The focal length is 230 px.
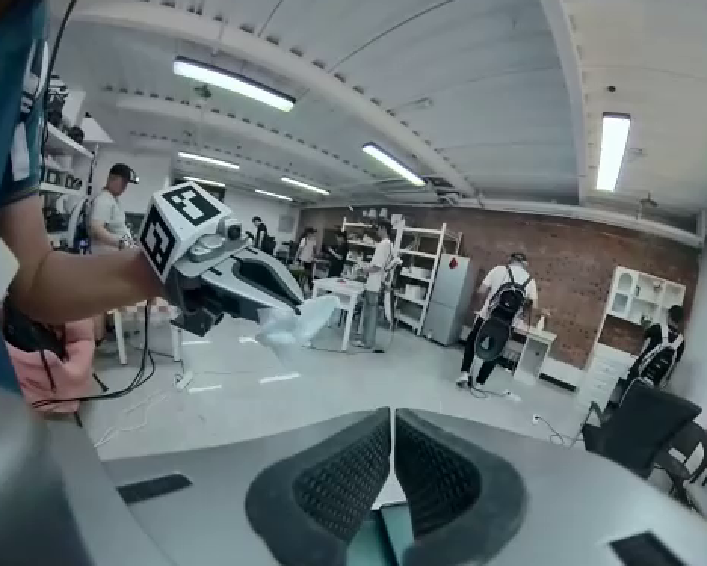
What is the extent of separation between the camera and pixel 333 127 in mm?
2839

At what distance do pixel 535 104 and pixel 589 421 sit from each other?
3287 millimetres

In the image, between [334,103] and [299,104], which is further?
[299,104]

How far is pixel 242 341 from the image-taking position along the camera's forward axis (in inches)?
95.71

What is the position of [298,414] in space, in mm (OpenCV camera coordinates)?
(-427, 946, 1531)

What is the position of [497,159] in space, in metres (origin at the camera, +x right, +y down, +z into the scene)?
(1.788, -1.637, 2.373)

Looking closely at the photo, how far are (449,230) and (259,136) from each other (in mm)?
3622

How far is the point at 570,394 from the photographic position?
2034 mm

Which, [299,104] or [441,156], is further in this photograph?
[441,156]

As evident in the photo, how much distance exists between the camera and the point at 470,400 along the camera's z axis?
1.93 m

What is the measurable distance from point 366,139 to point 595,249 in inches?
142.47

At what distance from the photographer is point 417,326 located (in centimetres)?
373.5

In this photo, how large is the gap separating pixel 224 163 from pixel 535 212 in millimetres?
5507

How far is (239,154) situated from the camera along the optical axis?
4.46 metres

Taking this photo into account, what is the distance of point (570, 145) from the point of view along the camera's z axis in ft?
4.86

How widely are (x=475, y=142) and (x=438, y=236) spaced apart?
1.73 metres

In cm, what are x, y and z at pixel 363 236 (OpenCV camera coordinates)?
(20.8, -106.3, 513.9)

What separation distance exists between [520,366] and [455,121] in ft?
10.48

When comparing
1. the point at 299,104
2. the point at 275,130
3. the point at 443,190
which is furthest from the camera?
the point at 443,190

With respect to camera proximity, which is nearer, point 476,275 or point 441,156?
point 441,156

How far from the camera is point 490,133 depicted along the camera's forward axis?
1944mm

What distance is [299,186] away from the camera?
5457 mm

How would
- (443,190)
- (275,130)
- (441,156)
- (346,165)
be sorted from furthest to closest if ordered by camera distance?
(346,165) > (443,190) > (275,130) > (441,156)
